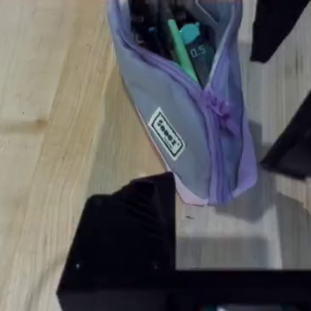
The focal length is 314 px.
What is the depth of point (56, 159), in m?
0.290
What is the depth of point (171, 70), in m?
0.217
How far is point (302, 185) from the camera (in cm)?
28.9
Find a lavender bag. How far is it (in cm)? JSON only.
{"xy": [185, 130], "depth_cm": 22.7}
